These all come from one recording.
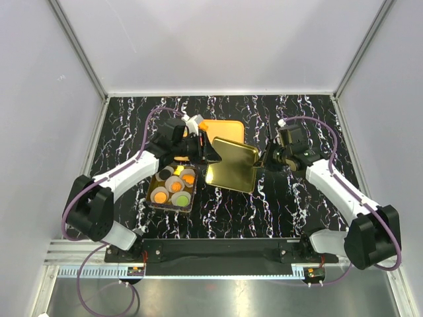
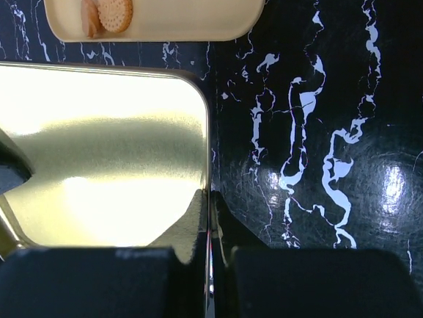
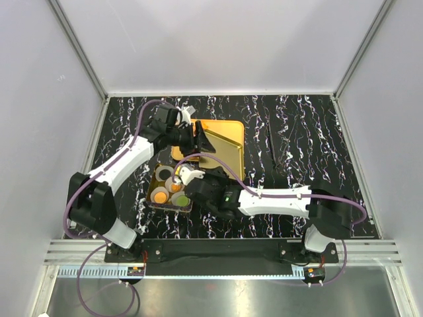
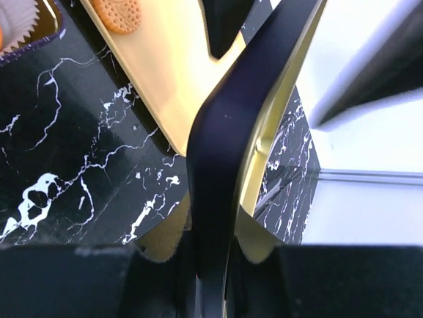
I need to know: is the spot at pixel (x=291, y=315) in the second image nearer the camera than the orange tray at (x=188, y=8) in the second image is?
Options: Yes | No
Yes
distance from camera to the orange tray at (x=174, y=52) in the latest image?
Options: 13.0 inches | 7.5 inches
13.0 inches
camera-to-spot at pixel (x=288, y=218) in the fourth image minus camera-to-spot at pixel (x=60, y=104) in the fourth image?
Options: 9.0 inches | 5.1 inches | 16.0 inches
16.0 inches
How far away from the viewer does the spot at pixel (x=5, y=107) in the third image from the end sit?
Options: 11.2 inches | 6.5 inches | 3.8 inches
6.5 inches
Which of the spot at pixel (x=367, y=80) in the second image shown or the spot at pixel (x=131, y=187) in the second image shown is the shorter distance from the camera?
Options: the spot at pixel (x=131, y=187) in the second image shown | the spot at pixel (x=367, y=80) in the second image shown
the spot at pixel (x=131, y=187) in the second image shown
